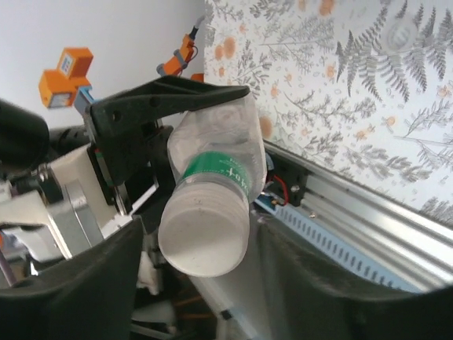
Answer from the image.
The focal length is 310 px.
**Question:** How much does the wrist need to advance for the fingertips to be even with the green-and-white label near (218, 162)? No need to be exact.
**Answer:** 0.04 meters.

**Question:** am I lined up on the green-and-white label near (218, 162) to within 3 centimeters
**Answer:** Yes.

